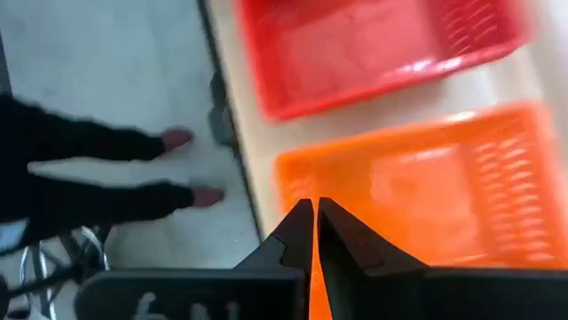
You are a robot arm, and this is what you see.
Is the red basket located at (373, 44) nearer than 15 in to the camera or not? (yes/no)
yes

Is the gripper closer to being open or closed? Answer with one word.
Closed

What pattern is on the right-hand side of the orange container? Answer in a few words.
Rows of small slots

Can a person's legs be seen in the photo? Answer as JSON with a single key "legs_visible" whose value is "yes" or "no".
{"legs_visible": "yes"}

